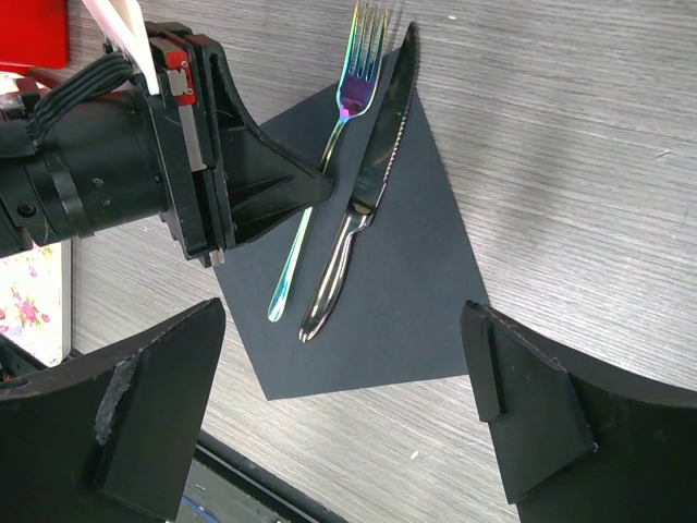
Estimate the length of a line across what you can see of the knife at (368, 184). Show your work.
Real size ≈ 20.1 cm
Edge pixels: (315, 334), (419, 45)
Size in pixels = √((419 − 315)² + (334 − 45)²) = 307 px
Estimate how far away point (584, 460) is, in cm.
7.7
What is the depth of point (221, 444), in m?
0.403
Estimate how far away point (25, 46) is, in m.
0.319
